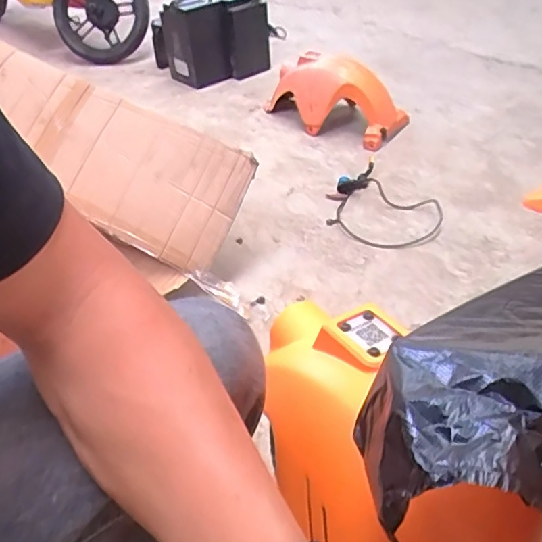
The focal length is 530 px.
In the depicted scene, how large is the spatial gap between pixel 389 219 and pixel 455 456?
1.058 m

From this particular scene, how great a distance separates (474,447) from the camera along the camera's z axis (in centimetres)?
18.8

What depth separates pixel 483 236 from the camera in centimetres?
111.7

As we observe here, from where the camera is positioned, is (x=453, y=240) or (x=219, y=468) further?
(x=453, y=240)

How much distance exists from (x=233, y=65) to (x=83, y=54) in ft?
2.459

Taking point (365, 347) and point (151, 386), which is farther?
point (365, 347)

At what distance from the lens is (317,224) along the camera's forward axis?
1223 mm

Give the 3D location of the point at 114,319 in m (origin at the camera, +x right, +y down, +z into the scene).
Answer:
(-0.078, 0.024, 0.267)

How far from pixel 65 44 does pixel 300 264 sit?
1718 mm

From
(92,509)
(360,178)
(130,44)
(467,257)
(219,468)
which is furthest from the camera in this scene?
(130,44)

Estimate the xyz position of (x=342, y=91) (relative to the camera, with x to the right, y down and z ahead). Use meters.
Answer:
(0.182, -0.459, 1.364)

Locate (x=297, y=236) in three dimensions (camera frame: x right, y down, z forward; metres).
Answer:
(0.058, -0.076, 1.189)

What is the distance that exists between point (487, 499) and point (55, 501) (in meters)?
0.246

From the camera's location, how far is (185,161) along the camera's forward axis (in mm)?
1037

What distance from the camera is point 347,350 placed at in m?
0.408

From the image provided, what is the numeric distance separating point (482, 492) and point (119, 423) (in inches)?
8.10

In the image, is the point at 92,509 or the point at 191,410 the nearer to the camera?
the point at 191,410

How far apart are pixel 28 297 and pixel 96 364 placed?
0.046 m

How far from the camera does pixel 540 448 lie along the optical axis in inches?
7.31

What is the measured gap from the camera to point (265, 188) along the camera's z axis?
1.350 meters

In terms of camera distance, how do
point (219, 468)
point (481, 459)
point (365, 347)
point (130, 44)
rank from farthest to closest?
point (130, 44), point (365, 347), point (219, 468), point (481, 459)

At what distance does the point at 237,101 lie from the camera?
1.789 meters

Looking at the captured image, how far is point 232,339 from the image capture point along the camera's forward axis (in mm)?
354
